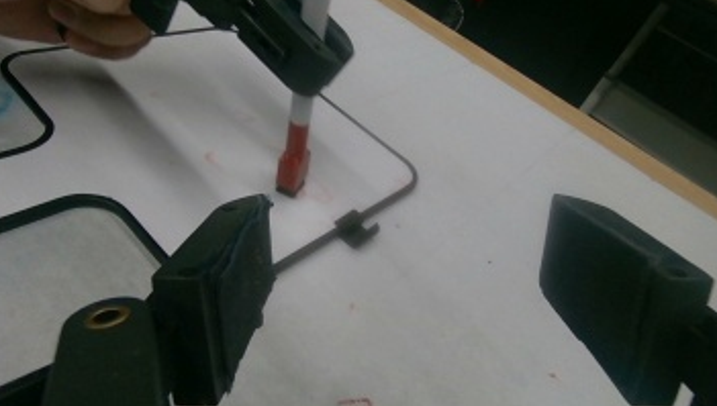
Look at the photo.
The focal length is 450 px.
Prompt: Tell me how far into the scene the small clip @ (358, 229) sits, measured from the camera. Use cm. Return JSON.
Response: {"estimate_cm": 23}

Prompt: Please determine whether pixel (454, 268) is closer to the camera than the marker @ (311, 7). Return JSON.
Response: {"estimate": false}

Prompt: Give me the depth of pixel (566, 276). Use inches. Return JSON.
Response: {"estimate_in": 3}

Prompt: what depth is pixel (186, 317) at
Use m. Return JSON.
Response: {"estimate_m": 0.07}

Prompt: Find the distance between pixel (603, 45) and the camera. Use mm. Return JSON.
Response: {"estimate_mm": 1496}

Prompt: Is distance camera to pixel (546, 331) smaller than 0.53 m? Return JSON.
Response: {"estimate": true}

